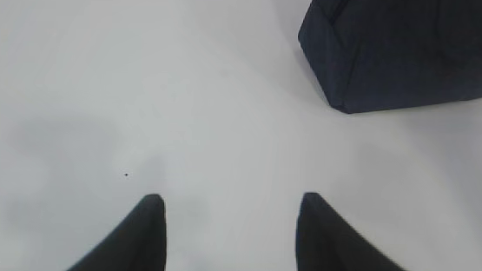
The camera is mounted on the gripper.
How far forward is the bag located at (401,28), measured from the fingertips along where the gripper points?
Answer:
12.2 in
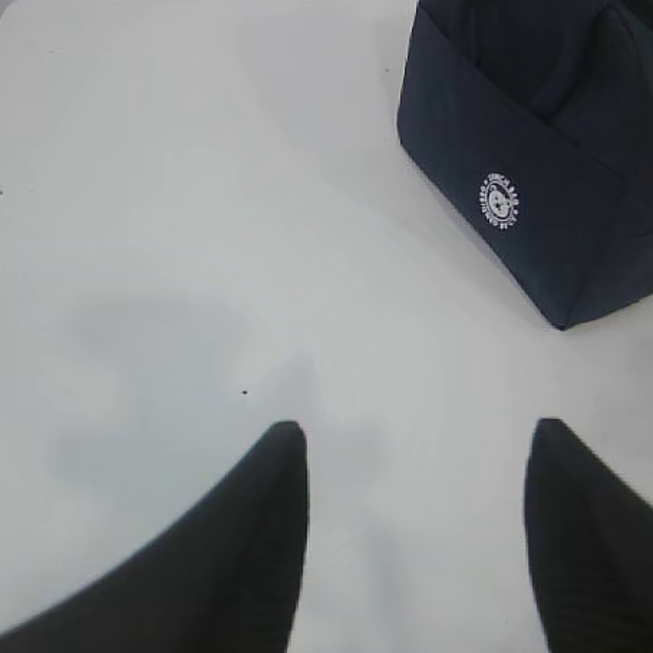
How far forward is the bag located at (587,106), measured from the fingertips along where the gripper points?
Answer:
10.6 in
